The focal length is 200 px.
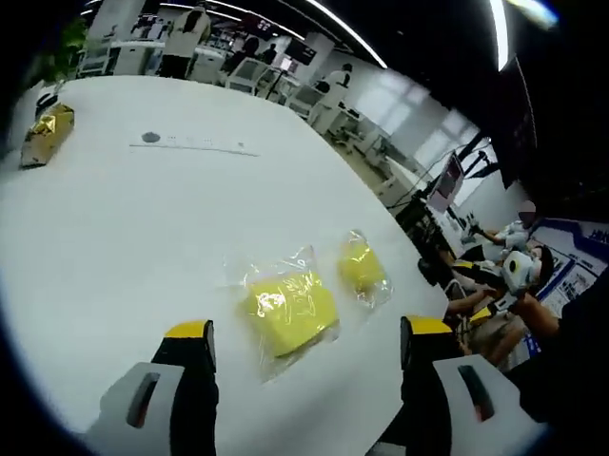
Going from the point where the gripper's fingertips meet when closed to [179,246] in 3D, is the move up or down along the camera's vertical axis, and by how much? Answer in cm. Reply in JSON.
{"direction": "up", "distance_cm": 2.9}

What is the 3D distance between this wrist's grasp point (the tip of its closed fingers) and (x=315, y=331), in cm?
8.2

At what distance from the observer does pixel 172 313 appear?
15.0 centimetres

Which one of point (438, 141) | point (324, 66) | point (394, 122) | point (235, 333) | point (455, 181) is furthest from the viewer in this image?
point (324, 66)

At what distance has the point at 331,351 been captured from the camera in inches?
8.71

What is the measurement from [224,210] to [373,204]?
0.503 metres

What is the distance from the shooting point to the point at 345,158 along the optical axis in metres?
3.799

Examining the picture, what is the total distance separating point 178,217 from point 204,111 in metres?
0.413

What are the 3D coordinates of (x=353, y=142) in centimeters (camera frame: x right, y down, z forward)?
(104.6, -197.0, 430.1)

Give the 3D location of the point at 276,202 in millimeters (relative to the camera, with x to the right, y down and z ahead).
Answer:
(-57, -45, 358)

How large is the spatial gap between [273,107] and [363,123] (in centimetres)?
442.8

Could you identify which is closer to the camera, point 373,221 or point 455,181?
point 373,221

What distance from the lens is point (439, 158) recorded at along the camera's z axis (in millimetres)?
3652

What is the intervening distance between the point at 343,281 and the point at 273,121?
2.070 ft

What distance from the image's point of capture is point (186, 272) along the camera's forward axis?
0.188 m

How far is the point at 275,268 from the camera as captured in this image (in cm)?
26.3

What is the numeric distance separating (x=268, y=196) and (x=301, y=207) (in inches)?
2.72

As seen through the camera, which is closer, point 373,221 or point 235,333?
point 235,333

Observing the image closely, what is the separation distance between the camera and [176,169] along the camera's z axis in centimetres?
26.8

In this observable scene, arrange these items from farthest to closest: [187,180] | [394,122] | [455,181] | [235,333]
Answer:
1. [394,122]
2. [455,181]
3. [187,180]
4. [235,333]

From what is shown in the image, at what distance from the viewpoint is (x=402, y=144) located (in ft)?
13.546

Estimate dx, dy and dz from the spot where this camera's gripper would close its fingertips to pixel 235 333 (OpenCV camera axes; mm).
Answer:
(-72, 59, 52)

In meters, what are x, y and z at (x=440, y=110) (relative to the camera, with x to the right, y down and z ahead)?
(3.101, -2.762, 3.381)

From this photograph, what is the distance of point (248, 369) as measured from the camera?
0.157 m

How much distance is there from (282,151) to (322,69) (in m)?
6.478

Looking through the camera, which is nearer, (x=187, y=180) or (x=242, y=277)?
(x=242, y=277)

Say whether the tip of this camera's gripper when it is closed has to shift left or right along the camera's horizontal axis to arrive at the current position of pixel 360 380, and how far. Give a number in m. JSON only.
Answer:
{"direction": "right", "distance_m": 0.072}
